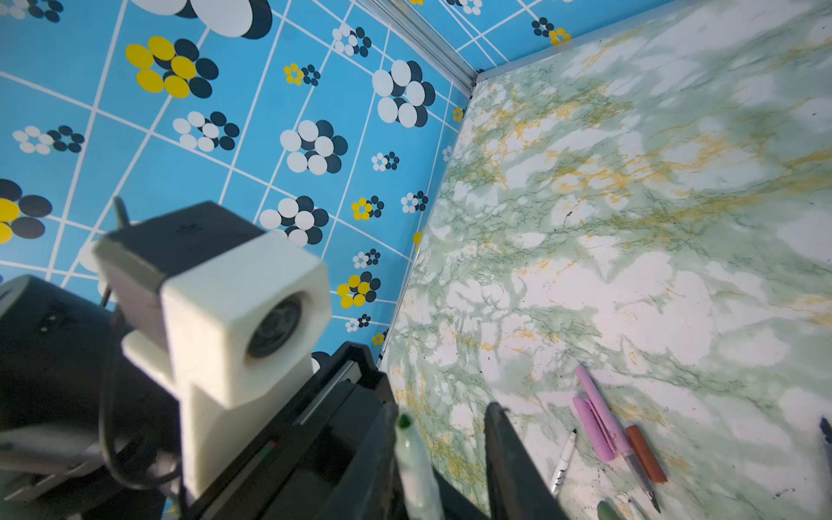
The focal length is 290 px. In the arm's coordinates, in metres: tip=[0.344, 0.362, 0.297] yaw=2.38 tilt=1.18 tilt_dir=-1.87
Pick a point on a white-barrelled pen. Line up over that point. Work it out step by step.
White-barrelled pen: at (561, 468)
Where the gripper would land: (667, 419)
Offset right in the image ~ -0.111 m
Offset up in the image ~ -0.042 m
Image right, in the arm's axes = (cos(yaw), sin(yaw)) = (cos(2.38), sin(2.38)) = (-0.724, 0.690)
Image up, in the arm's axes = (-sin(yaw), cos(yaw)) = (-0.690, -0.724)
Move = offset right * image right + offset up * image up = -0.111 * (-0.724, 0.690) + (-0.042) * (-0.690, -0.724) = (0.109, -0.046) m
New position = tip + move = (0.344, 0.362) + (0.109, -0.046) = (0.453, 0.316) m
Length of the move = sqrt(0.109**2 + (-0.046)**2) = 0.118 m
Already lined up (within 0.02 m)? 0.118 >= 0.02, so no
